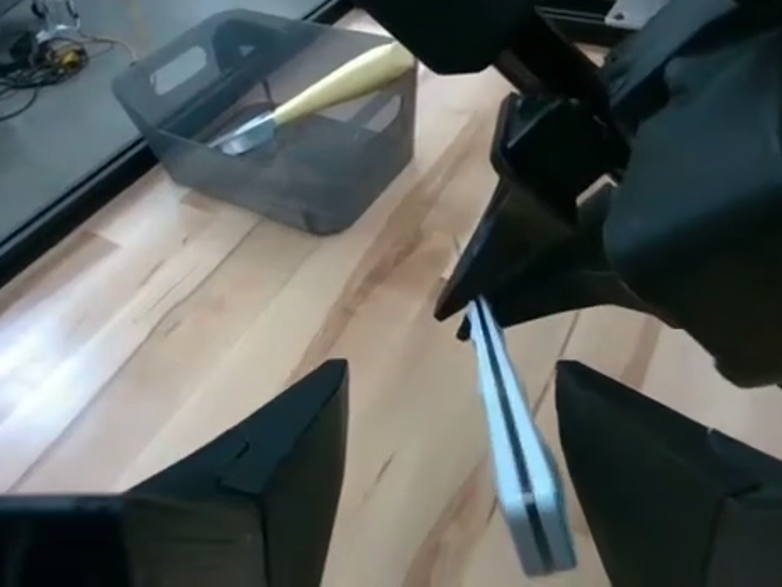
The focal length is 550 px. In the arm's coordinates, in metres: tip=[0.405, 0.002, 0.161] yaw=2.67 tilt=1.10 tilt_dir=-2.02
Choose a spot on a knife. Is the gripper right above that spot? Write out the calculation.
Knife: at (509, 443)
Where the gripper would land: below the picture
Gap right in the picture ≈ 0.009 m
Gap up in the picture ≈ -0.016 m, ignoring height (the point only appears above the landing spot because of the viewpoint)
Picture right, in the arm's axes = (cos(yaw), sin(yaw)) = (cos(2.67), sin(2.67)) = (-0.891, 0.454)
Picture up, in the arm's axes = (-sin(yaw), cos(yaw)) = (-0.454, -0.891)
Move = gap right × picture right + gap up × picture up = 0.009 × (-0.891, 0.454) + (-0.016) × (-0.454, -0.891) = (-0.001, 0.018) m
Target = tip + move = (0.405, 0.002) + (-0.001, 0.018) = (0.404, 0.020) m
Distance to move = √((-0.001)² + 0.018²) = 0.018 m
Lined up (within 0.02 m)? 0.018 < 0.02, so yes
